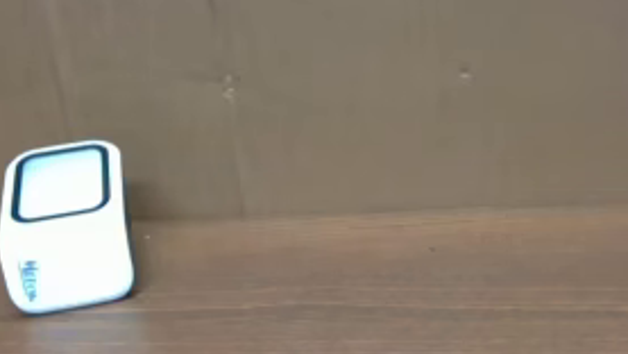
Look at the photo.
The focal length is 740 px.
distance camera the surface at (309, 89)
Approximately 23.8 inches
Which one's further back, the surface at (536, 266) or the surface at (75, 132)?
The surface at (75, 132)
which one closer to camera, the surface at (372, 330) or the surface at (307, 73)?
The surface at (372, 330)
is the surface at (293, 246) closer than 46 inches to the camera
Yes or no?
Yes
